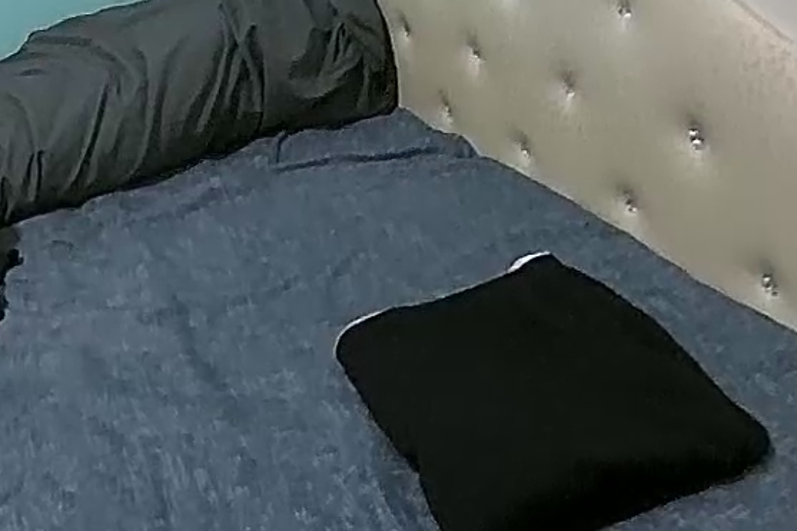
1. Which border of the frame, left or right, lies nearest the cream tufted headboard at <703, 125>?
right
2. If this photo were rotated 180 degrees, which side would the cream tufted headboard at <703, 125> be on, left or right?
left
